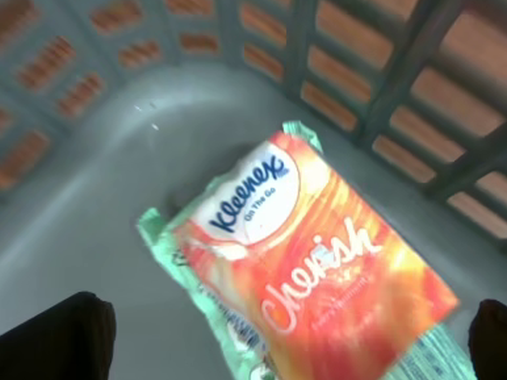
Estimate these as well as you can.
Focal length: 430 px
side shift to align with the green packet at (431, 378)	right 5 centimeters
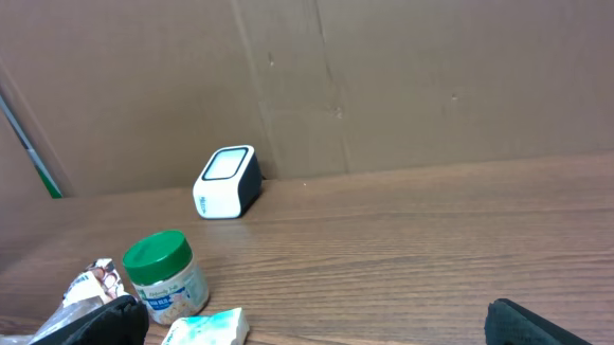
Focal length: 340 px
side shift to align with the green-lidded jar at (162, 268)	left 16 centimeters
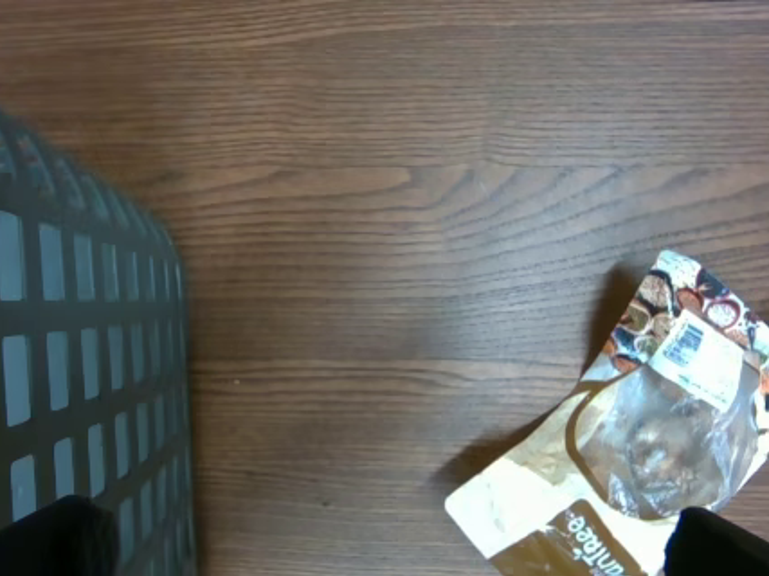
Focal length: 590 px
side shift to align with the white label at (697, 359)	right 17 centimeters
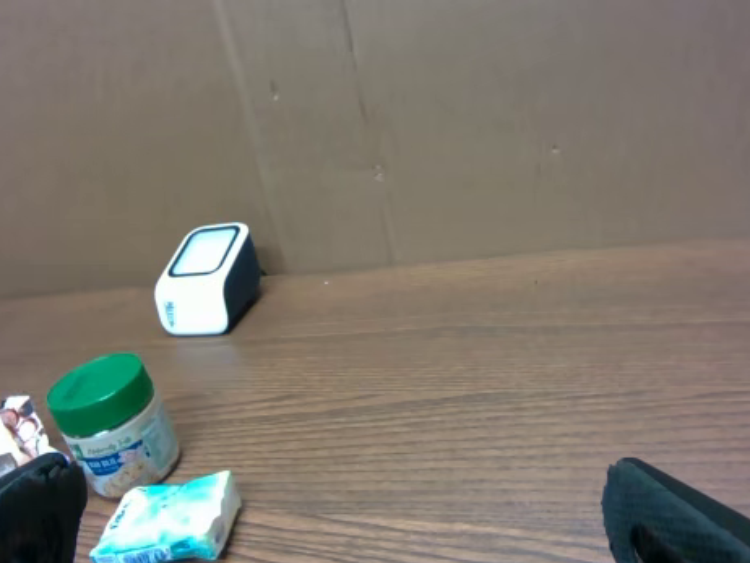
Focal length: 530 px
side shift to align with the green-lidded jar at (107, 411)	left 16 centimeters
